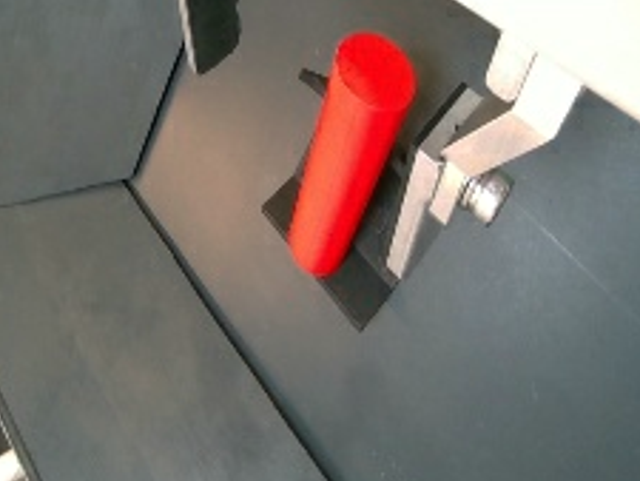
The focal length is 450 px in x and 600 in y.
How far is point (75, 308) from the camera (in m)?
0.48
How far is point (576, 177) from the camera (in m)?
0.31
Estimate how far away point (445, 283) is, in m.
0.36
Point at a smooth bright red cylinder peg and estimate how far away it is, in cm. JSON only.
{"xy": [371, 83], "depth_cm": 25.6}
